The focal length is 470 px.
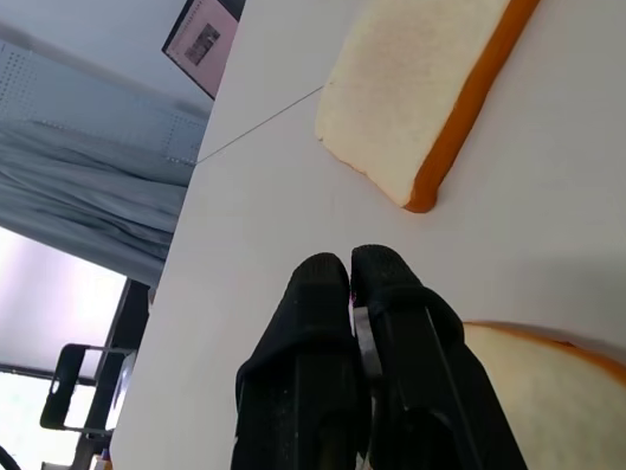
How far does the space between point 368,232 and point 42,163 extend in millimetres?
1211

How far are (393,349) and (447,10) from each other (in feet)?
0.600

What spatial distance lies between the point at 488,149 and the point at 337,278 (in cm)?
12.0

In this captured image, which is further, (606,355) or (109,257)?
(109,257)

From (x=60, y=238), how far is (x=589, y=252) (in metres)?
1.260

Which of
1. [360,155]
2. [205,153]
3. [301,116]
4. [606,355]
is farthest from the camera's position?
[205,153]

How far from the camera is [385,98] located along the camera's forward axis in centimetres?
22.4

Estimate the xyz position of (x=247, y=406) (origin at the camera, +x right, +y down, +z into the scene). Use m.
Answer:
(-0.009, 0.023, 0.062)

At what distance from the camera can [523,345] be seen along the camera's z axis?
12.5 centimetres

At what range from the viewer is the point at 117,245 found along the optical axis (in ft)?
3.863

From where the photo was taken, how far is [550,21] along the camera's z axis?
0.546 feet

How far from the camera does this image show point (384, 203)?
221mm

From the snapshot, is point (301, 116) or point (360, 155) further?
point (301, 116)

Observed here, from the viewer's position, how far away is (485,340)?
134 mm

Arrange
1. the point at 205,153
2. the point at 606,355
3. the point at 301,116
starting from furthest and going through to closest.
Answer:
the point at 205,153, the point at 301,116, the point at 606,355

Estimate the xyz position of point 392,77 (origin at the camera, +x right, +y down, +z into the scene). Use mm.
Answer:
(38, -76, 224)

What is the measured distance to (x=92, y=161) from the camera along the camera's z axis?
122.7 centimetres

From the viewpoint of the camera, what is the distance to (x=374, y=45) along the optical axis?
0.248 meters

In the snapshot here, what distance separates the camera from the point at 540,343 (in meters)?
0.122

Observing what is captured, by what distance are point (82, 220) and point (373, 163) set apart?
115.0 centimetres

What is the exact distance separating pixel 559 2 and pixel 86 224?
4.000 feet

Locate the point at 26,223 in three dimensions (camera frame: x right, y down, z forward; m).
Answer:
(-0.732, -0.030, 1.157)

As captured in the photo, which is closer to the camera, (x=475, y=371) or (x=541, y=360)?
(x=475, y=371)
